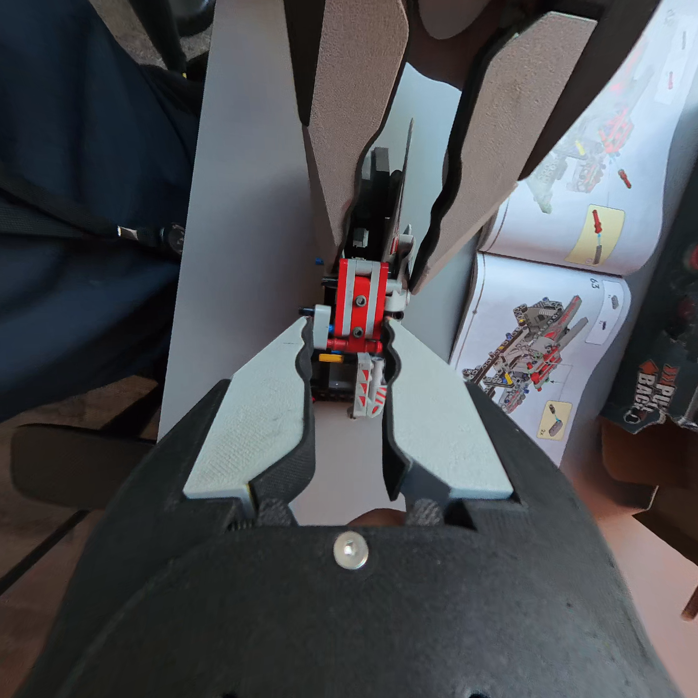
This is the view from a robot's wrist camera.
Between the surface at (480, 359) and the surface at (414, 49), what's the distance?
(A) 94.2 cm (B) 43.8 cm (C) 20.4 cm (D) 9.5 cm
(C) 20.4 cm
how far apart the surface at (7, 540) and the surface at (535, 315)
(A) 367.1 cm (B) 186.8 cm
(B) 186.8 cm
Which one is closer to the lens, the surface at (414, 49) or the surface at (7, 540), in this image?
(A) the surface at (7, 540) (B) the surface at (414, 49)
(B) the surface at (414, 49)
What depth does the camera see the surface at (480, 359) at?
(A) 49.2 cm (B) 25.0 cm (C) 12.7 cm (D) 96.9 cm
(B) 25.0 cm
How far does the camera sit from the surface at (152, 225)?
(A) 14.9 cm (B) 25.7 cm
(B) 25.7 cm
Estimate depth: the surface at (525, 280).
(A) 22.8 cm (B) 39.1 cm
(A) 22.8 cm
How much distance separates the camera from the surface at (90, 346)?
(A) 13.9 cm (B) 42.2 cm (C) 24.2 cm (D) 8.0 cm
(C) 24.2 cm
